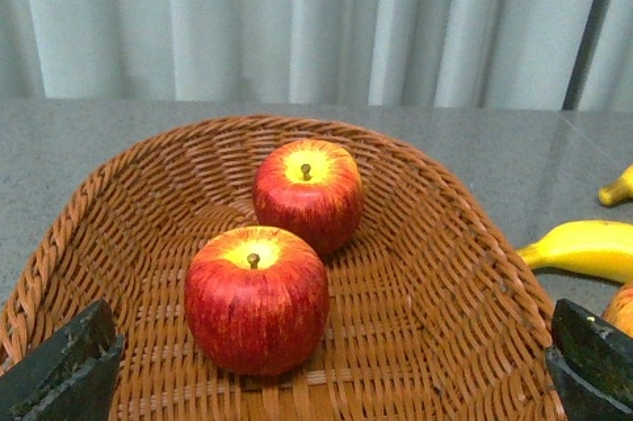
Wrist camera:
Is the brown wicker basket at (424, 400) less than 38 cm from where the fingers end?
yes
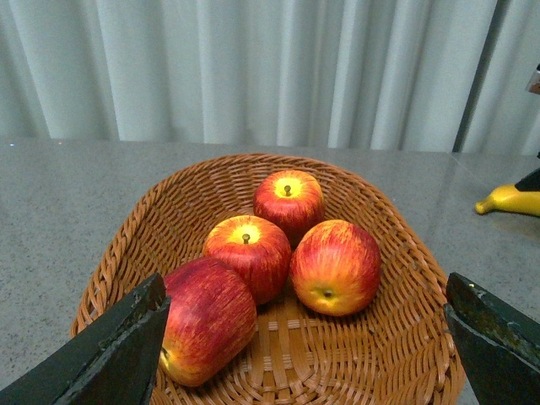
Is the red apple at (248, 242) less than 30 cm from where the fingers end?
yes
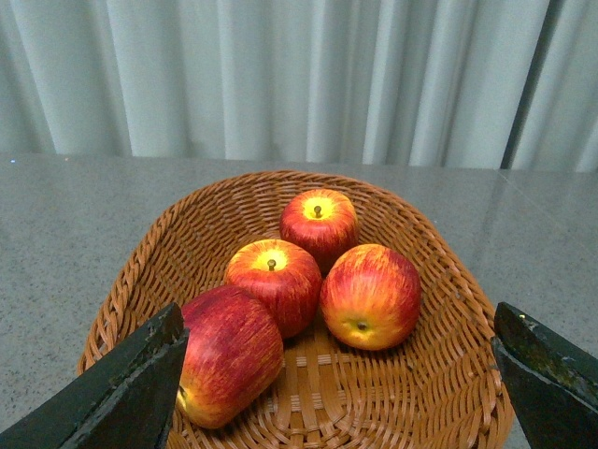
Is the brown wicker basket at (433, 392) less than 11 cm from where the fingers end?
no
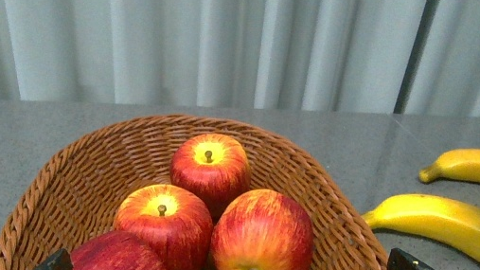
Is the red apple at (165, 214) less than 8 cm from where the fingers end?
no
